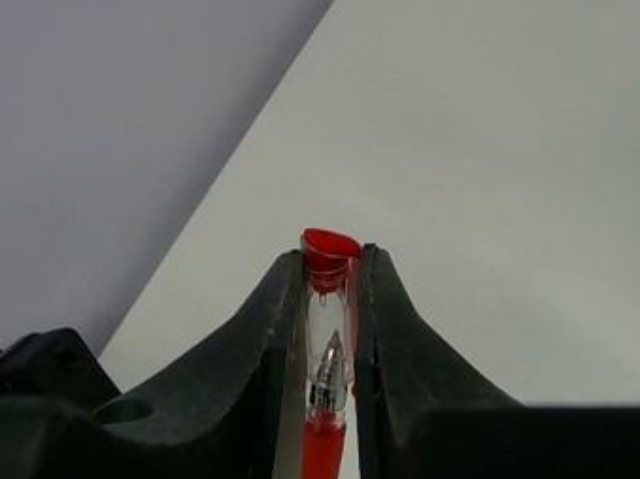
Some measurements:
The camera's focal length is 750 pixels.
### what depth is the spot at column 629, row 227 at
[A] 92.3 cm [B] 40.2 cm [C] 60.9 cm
B

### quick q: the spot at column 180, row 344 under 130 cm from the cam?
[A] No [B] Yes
B

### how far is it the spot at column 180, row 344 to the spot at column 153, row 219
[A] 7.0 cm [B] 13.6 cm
B

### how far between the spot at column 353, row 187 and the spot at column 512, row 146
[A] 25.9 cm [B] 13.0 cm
B

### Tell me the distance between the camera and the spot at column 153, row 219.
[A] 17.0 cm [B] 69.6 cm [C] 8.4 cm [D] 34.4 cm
B

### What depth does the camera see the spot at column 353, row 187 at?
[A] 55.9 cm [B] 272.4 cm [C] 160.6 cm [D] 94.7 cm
A

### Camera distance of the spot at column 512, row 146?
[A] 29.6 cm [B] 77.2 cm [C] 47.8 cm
C

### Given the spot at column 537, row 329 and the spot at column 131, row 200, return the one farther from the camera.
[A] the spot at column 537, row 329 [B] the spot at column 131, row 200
B

